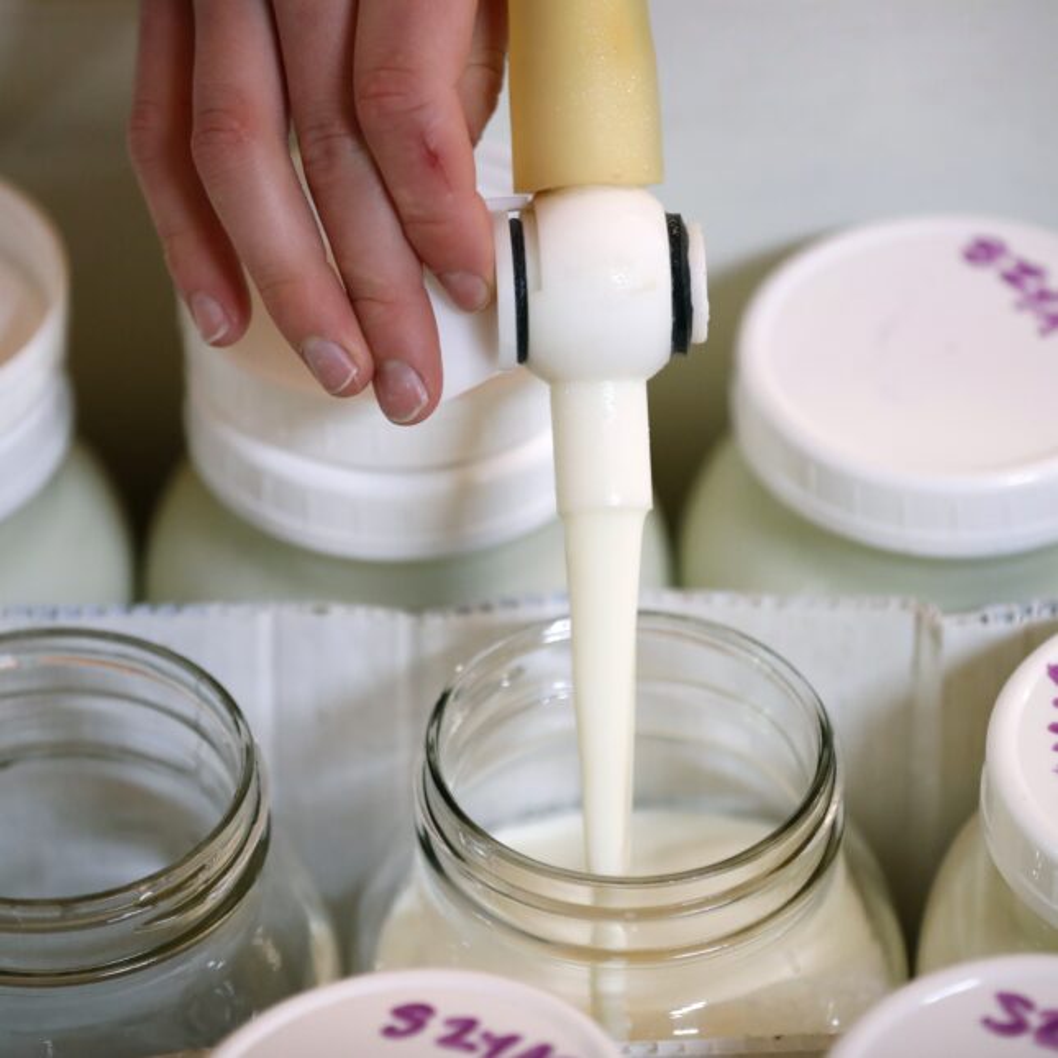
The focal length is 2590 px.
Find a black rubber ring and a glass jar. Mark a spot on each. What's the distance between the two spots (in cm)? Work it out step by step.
Black rubber ring: pixel (520, 287), depth ≈ 50.9 cm
Glass jar: pixel (699, 842), depth ≈ 58.9 cm
Offset in the image plane ≈ 12.5 cm
Depth offset = 58.9 − 50.9 = 8.0 cm
Straight-line distance = √(offset in the image plane² + depth offset²) = √(12.5² + 8.0²) = 14.8 cm
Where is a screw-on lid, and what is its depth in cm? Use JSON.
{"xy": [369, 455], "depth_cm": 59.5}
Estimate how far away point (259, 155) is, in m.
0.537
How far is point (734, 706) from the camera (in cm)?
58.9
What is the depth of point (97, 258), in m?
0.718
